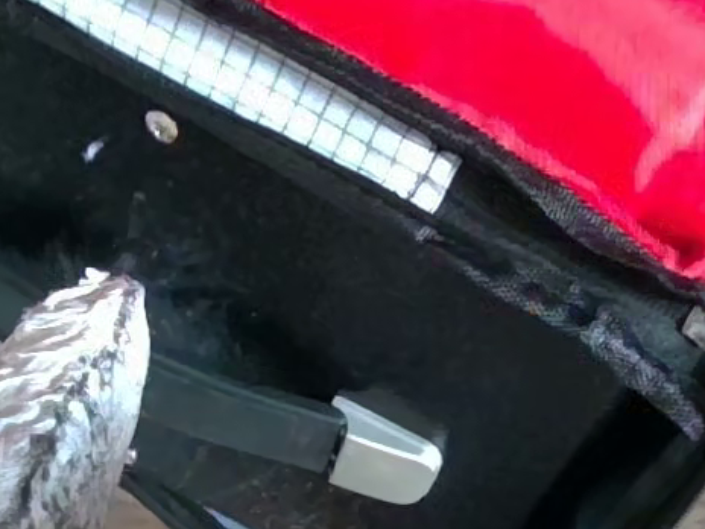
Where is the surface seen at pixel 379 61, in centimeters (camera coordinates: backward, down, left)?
(-20.5, -4.0, -0.6)

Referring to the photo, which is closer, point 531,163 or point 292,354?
point 531,163

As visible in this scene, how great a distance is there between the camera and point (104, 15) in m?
0.224

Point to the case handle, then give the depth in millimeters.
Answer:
[219,415], 267 millimeters

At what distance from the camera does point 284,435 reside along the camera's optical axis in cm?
26.6

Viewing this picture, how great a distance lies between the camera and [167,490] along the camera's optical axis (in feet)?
1.100

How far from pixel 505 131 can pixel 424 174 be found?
2.0 cm

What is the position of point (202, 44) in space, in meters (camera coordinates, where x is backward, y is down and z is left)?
(-0.219, -0.046, 0.032)

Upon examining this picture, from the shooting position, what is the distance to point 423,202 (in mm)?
212

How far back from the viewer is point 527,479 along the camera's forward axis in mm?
252

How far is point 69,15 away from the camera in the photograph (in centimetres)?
22.7

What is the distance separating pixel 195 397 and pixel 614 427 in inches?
4.42

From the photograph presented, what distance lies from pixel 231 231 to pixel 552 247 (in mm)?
80

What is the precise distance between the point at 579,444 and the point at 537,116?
3.41 inches

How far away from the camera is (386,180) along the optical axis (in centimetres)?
21.3

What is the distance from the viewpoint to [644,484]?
0.224 m
